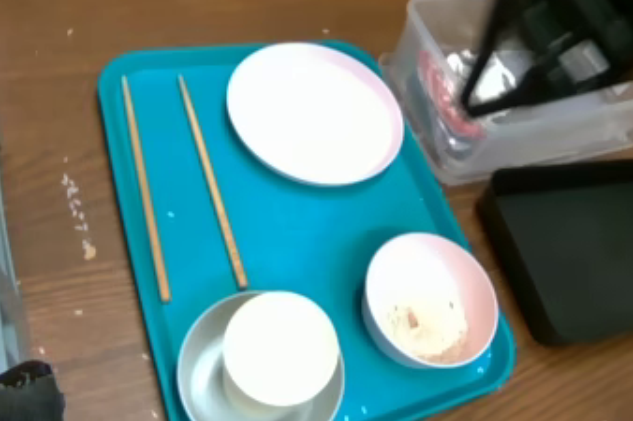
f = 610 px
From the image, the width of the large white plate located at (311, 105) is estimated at 185 mm.
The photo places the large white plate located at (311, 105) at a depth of 645 mm.
